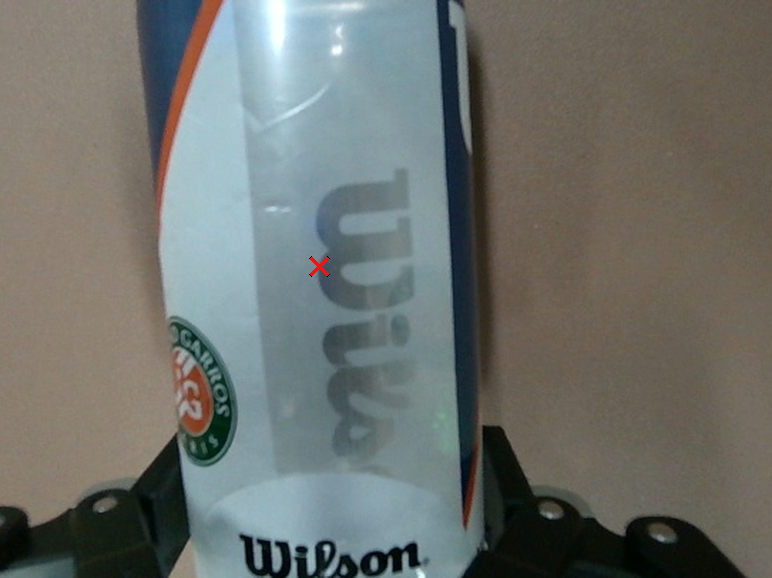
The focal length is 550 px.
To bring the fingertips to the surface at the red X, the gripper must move 0.0 centimetres left, 6.6 centimetres up and 5.8 centimetres back.
